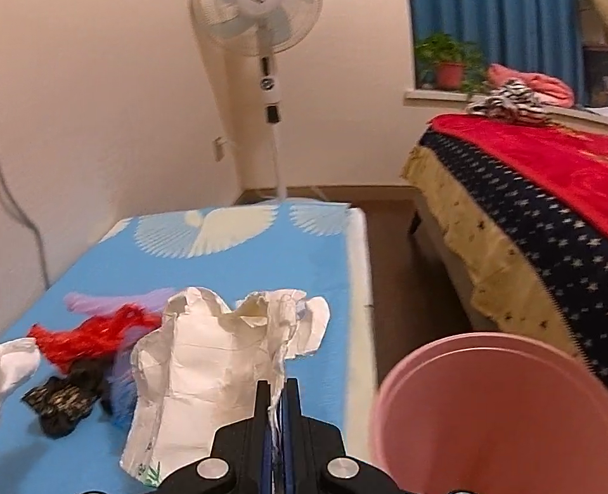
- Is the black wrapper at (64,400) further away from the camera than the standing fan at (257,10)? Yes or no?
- no
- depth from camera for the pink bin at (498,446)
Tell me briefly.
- It's 0.383 meters away.
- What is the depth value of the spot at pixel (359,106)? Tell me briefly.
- Estimated at 1.575 meters.
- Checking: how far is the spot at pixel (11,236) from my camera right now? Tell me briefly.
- Estimated at 0.443 meters.
